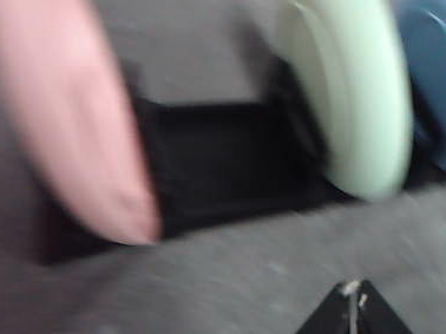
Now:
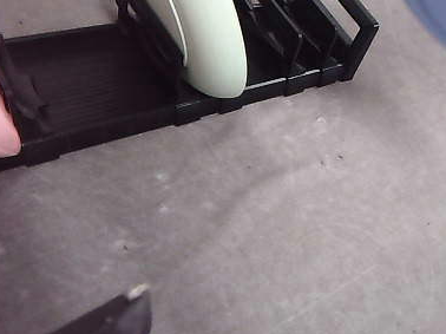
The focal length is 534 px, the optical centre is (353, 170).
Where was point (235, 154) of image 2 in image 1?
[353, 254]
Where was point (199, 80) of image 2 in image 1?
[338, 174]
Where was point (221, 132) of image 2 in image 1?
[342, 227]
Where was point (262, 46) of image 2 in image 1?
hidden
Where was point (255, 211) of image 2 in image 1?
hidden
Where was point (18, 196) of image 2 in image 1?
[140, 273]
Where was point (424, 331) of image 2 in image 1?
out of view
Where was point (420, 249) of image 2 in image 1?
out of view
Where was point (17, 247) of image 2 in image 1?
[130, 330]
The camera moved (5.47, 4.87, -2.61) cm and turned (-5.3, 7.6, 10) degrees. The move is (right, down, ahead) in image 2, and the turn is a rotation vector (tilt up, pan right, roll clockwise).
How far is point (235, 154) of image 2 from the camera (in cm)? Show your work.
Same point in image 1: (353, 254)
Lens distortion: small
Without the rotation = (353, 254) rotated by (5.3, -7.6, -10) degrees = (293, 209)
Shift in x = 293 - 235 = 58 px
Pixels from centre = 293 - 353 = -60 px
Depth = (focal length × move right - pixels from centre × move ahead) / shift = (534 × 5.47 - (-60) × (-2.61)) / 58 = (2920.98 - 156.6) / 58 = 2764.38 / 58 = 47.7 cm
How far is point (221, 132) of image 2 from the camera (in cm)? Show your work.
Same point in image 1: (342, 227)
Lens distortion: small
Without the rotation = (342, 227) rotated by (5.3, -7.6, -10) degrees = (277, 185)
Shift in x = 277 - 221 = 56 px
Pixels from centre = 277 - 353 = -76 px
Depth = (focal length × move right - pixels from centre × move ahead) / shift = (534 × 5.47 - (-76) × (-2.61)) / 56 = (2920.98 - 198.36) / 56 = 2722.62 / 56 = 48.6 cm
